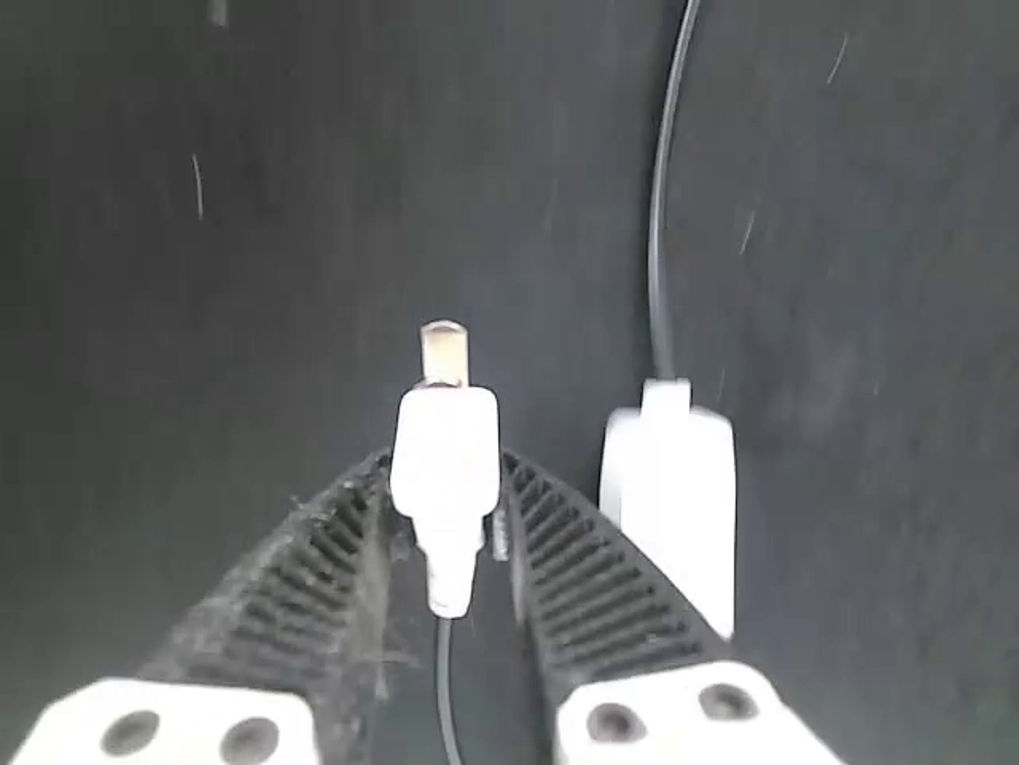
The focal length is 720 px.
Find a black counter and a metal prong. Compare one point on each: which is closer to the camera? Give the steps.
Black counter: at (191, 238), depth ≈ 15.7 cm
Metal prong: at (443, 353), depth ≈ 11.9 cm
Depths: 11.9 < 15.7
Answer: metal prong
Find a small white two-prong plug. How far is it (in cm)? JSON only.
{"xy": [446, 439], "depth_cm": 11.5}
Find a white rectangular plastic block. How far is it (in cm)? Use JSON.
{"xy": [669, 496], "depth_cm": 17.6}
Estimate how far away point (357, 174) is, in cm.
16.2
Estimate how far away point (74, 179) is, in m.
0.150
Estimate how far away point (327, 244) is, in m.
0.163
